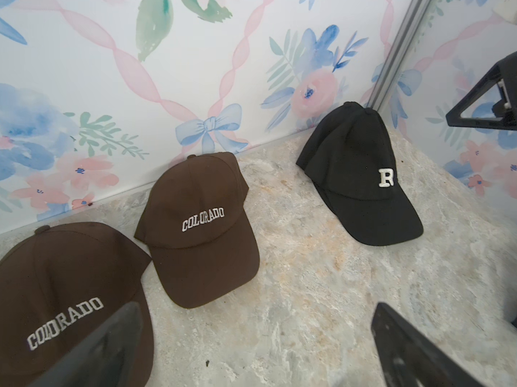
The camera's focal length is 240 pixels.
**Question:** If sunlight bounced off a mirror at the brown cap near x=194, y=227 and landed on the black cap near x=347, y=161, which way in the frame would the reflected light travel, right or left?
**Answer:** Right.

**Question:** Which way, leftward or rightward in the camera's view, must the black cap near x=347, y=161 be slid to knock into the brown cap near x=194, y=227?
**Answer:** Leftward.

